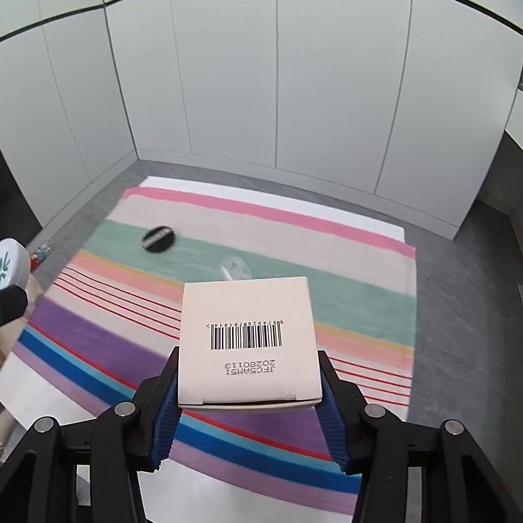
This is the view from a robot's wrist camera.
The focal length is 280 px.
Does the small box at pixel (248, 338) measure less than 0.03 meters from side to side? no
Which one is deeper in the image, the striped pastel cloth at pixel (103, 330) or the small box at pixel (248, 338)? the striped pastel cloth
